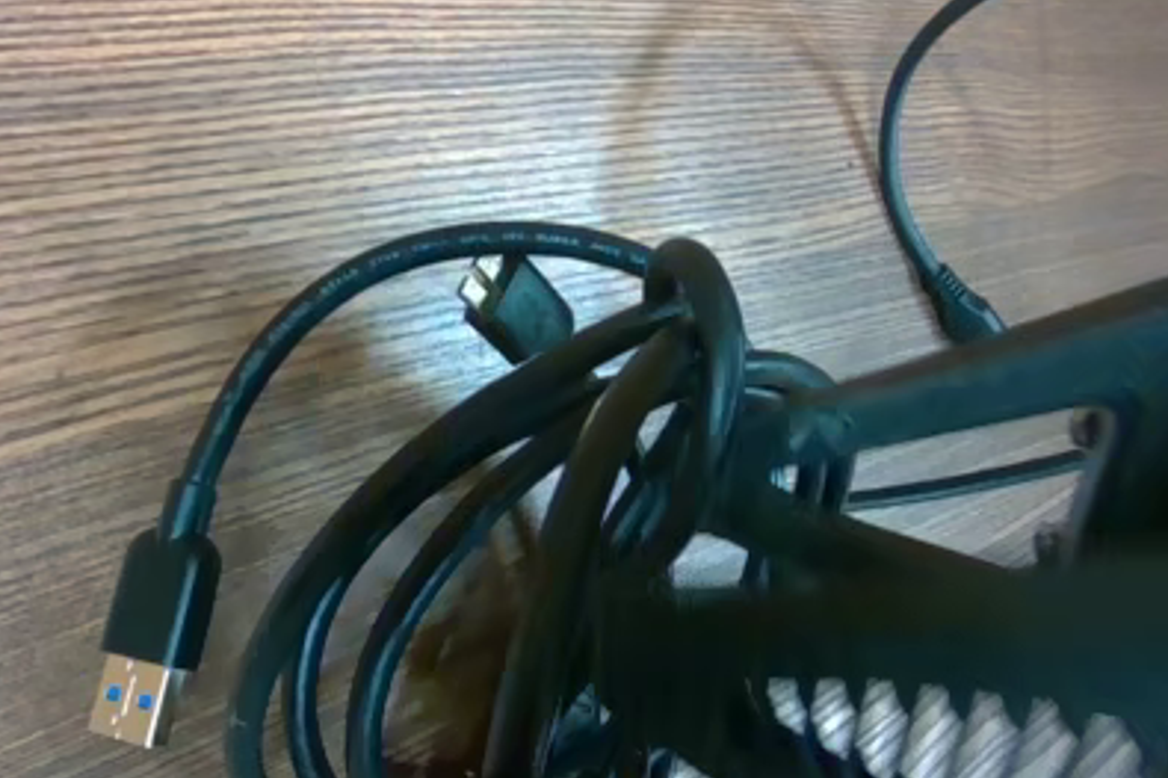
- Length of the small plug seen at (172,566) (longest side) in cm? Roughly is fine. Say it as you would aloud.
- three centimetres
